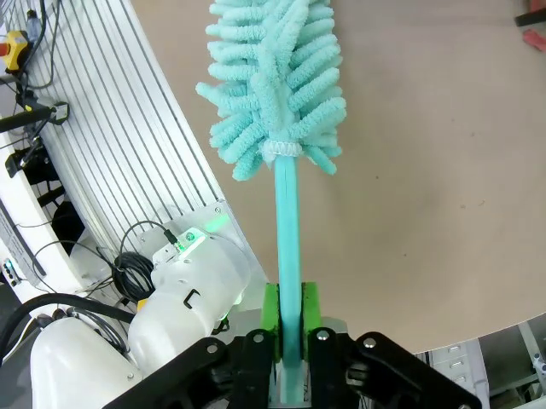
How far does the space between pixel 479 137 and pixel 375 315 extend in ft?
0.829

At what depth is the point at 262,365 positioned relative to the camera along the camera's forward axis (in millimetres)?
87

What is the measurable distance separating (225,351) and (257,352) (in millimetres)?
10

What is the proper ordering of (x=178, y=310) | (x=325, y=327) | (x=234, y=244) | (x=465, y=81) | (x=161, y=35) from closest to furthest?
(x=325, y=327) → (x=465, y=81) → (x=161, y=35) → (x=178, y=310) → (x=234, y=244)

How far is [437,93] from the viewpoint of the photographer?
0.246m

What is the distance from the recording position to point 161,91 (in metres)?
0.417

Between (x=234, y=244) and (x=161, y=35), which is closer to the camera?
(x=161, y=35)

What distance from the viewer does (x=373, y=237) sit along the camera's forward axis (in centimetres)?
33.3

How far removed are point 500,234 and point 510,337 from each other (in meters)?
1.320

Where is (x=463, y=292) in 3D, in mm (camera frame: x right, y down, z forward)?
(239, 95, 314)

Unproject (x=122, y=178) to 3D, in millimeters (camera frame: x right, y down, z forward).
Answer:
(-255, -63, 517)

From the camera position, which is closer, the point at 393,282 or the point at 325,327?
the point at 325,327

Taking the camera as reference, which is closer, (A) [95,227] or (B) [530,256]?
(B) [530,256]

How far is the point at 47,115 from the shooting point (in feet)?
1.360

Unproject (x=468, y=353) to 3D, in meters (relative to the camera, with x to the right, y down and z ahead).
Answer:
(0.863, 0.592, 1.026)

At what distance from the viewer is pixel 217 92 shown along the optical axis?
13.0 centimetres

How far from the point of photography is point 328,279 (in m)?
0.381

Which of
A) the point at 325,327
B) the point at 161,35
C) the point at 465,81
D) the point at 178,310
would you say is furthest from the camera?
the point at 178,310

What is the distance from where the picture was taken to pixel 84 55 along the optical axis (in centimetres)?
43.2

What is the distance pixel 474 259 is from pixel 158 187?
47.3 cm

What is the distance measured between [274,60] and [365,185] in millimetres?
226

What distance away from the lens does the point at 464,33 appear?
209mm

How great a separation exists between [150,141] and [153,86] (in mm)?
90
